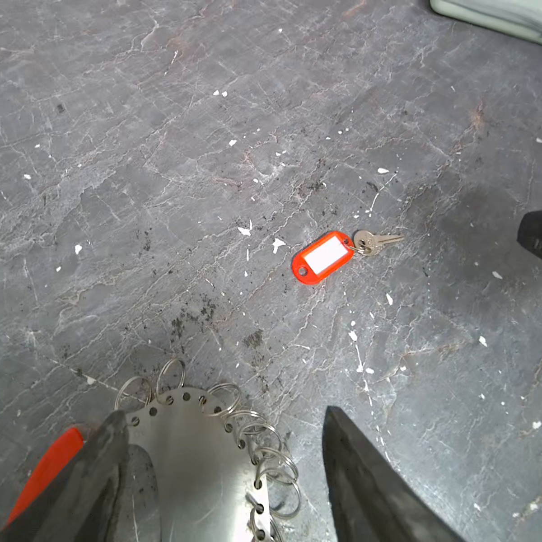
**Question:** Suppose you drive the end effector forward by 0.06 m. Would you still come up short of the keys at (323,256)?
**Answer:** Yes.

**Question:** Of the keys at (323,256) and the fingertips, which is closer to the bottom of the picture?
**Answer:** The fingertips.

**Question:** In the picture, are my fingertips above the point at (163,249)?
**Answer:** No.

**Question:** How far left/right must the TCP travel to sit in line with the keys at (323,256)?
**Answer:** Right 0.068 m.

